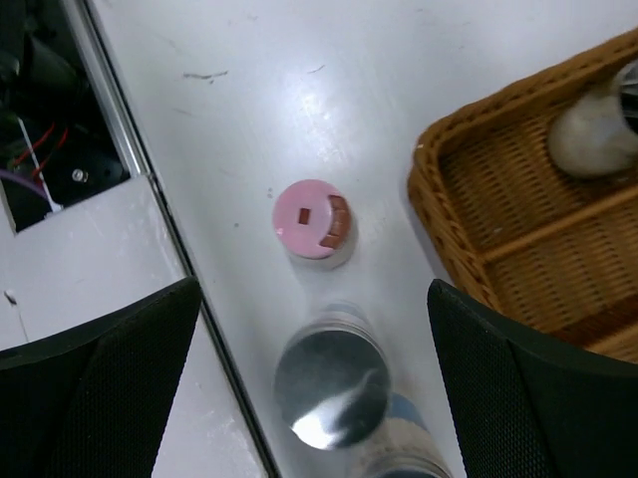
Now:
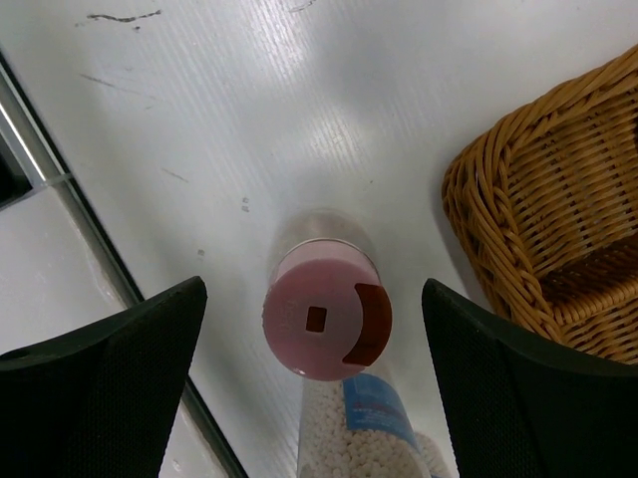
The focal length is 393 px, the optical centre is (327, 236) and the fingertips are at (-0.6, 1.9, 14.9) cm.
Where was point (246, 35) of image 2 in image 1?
[279, 86]
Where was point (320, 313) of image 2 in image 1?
[307, 212]
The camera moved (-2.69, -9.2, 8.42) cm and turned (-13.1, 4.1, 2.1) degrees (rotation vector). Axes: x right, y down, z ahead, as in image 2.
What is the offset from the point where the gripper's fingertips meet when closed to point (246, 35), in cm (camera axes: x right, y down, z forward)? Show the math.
In image 1: (279, 86)
Lens distortion: small
With the camera's turn undone = (279, 86) rotated by (13.1, -4.1, -2.1) degrees = (234, -29)
Disparity in y = -29 − 35 = -64 px
Pixels from centre = -29 − 236 = -265 px
Depth = (focal length × move down − pixels from centre × move ahead) ÷ disparity = (393 × (-9.2) − (-265) × 8.42) ÷ (-64) = (-3615.6 − (-2231.3)) ÷ (-64) = -1384.3 ÷ (-64) = 21.6 cm
Right of the camera = (x − centre x) × depth ÷ focal length = (246 − 327) × 21.6 ÷ 393 = -4.5 cm
Down from the camera = (y − centre y) × depth ÷ focal length = (35 − 236) × 21.6 ÷ 393 = -11.0 cm
Offset = (right, down, depth) − fingertips = (-4.5, -11.0, 21.6) − (-0.6, 1.9, 14.9) = (-3.9, -12.9, 6.7) cm
Between the fingers? no
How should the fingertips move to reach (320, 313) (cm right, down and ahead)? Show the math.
In image 1: (307, 212)
Lens distortion: small
With the camera's turn undone = (307, 212) rotated by (13.1, -4.1, -2.1) degrees = (274, 120)
Disparity in y = 120 − 313 = -193 px
Pixels from centre = 120 − 236 = -116 px
Depth = (focal length × move down − pixels from centre × move ahead) ÷ disparity = (393 × (-9.2) − (-116) × 8.42) ÷ (-193) = (-3615.6 − (-976.72)) ÷ (-193) = -2638.88 ÷ (-193) = 13.7 cm
Right of the camera = (x − centre x) × depth ÷ focal length = (320 − 327) × 13.7 ÷ 393 = -0.2 cm
Down from the camera = (y − centre y) × depth ÷ focal length = (313 − 236) × 13.7 ÷ 393 = 2.7 cm
Offset = (right, down, depth) − fingertips = (-0.2, 2.7, 13.7) − (-0.6, 1.9, 14.9) = (0.4, 0.8, -1.2) cm
Between the fingers? yes
